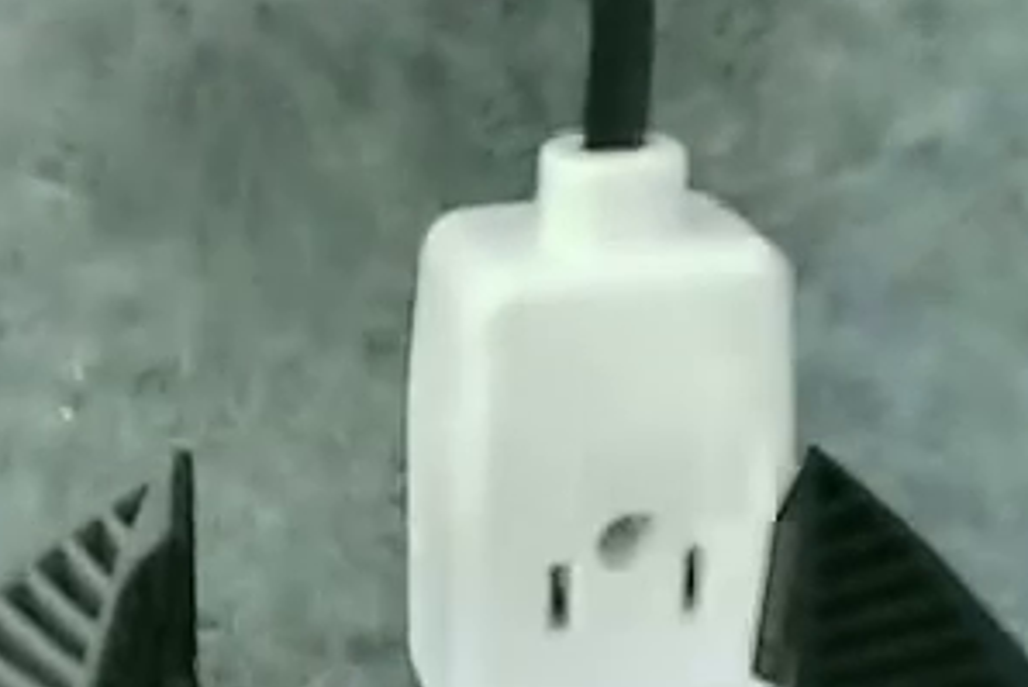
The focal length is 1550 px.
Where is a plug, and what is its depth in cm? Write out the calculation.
Position in the image: (605, 453)
Endpoints: (408, 460), (795, 460)
Apparent size = 795 - 408 = 387 px
Real size ≈ 3.2 cm
Depth = focal length * real size / apparent size = 1550 * 3.2 / 387 = 12.8 cm
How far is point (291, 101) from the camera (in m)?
0.14
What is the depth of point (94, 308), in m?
0.14
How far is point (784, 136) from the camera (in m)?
0.14
